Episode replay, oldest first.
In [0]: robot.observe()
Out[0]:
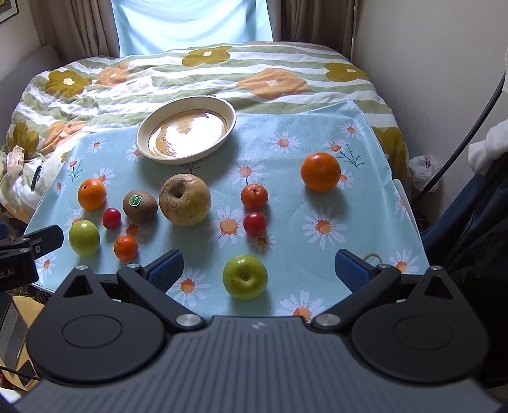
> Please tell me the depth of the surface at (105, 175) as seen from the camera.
392 mm
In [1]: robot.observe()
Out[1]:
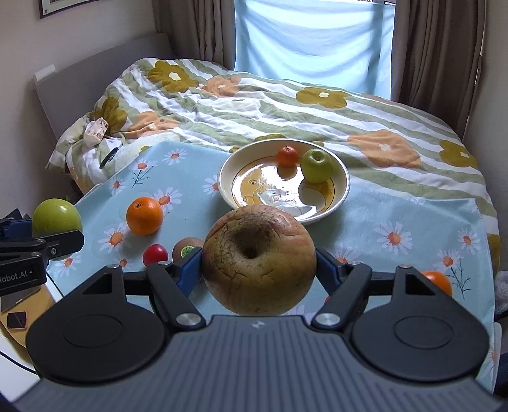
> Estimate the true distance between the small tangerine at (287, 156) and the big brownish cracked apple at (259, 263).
301 mm
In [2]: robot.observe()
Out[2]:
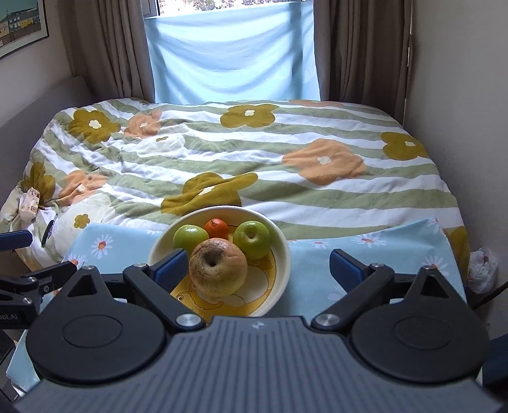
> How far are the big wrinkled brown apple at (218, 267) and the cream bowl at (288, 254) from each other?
92 mm
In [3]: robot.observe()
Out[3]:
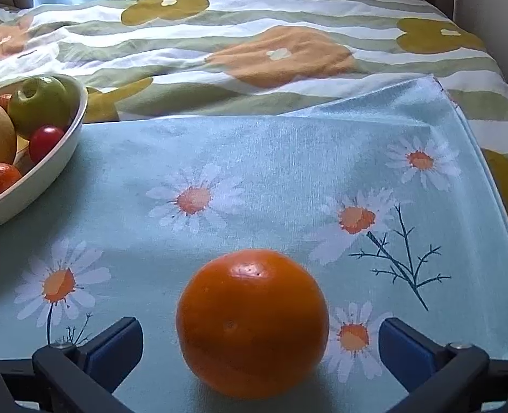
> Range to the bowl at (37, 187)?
234 mm
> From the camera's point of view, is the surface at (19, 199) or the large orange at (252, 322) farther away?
the surface at (19, 199)
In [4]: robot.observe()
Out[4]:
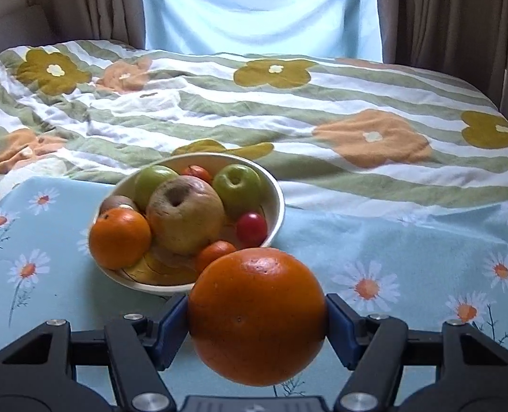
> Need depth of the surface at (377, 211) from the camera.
619 mm
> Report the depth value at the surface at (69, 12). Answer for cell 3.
1038 mm
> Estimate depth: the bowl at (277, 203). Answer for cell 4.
341 mm
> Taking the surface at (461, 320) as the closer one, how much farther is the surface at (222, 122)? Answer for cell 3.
127 mm
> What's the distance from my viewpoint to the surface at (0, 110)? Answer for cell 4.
971 mm
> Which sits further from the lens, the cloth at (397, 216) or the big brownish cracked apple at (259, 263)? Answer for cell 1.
the cloth
